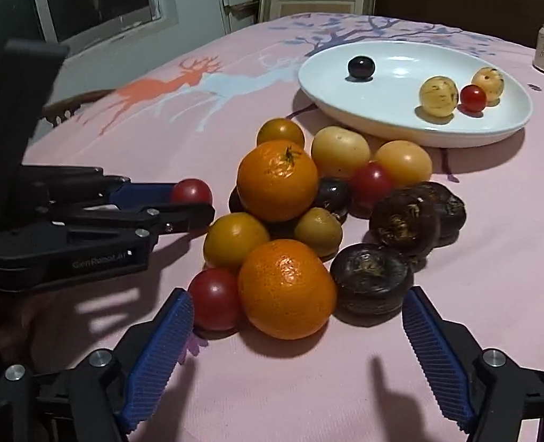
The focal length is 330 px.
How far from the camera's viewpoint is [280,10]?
1.46 meters

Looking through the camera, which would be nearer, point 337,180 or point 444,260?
point 444,260

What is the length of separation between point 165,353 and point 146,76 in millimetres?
488

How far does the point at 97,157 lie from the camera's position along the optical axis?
0.30 m

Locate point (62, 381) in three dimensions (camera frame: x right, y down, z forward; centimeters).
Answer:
(-5.7, 4.3, 6.8)

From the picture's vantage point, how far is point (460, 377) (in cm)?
6.4

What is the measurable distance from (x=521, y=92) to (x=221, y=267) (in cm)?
35.0

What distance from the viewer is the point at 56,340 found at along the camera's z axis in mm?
159

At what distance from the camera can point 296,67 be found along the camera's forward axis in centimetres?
42.5

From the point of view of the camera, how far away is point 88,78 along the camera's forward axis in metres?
1.10

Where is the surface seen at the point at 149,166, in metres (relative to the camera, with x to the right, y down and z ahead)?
(-0.112, -0.048, 0.281)

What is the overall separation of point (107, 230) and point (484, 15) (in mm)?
1512

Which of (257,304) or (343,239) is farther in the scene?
(343,239)

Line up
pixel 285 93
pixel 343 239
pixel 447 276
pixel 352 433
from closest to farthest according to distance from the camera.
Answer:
1. pixel 352 433
2. pixel 447 276
3. pixel 343 239
4. pixel 285 93

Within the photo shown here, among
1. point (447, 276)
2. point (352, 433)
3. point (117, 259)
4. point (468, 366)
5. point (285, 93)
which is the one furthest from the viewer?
point (285, 93)

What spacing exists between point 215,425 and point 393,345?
92 millimetres

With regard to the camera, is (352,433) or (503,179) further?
(503,179)

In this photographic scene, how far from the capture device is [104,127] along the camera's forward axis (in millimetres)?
347

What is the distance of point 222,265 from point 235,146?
0.15m

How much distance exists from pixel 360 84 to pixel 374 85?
0.056ft

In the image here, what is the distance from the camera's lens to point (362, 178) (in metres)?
0.20

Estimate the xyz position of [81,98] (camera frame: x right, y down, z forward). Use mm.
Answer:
(-544, -333, 766)

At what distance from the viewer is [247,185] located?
0.17 m
